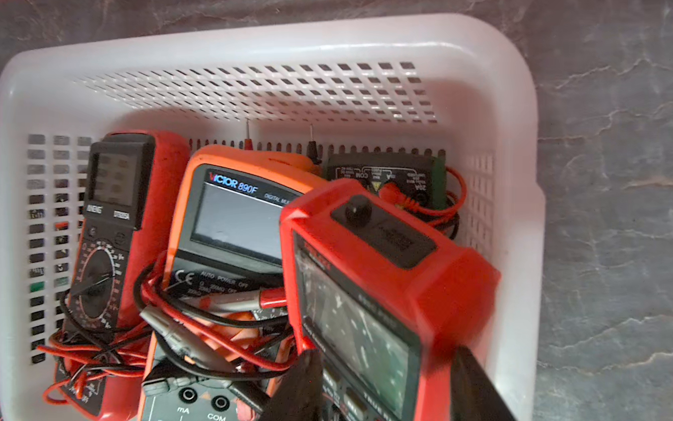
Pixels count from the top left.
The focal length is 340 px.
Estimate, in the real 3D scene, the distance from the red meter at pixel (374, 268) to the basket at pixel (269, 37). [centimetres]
~11.6 cm.
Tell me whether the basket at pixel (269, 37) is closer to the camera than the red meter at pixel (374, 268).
No.
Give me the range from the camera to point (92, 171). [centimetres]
~28.6 cm.
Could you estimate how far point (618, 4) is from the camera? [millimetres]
~171 mm.
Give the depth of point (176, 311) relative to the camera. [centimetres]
~20.5 cm.
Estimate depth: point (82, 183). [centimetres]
~29.9 cm.
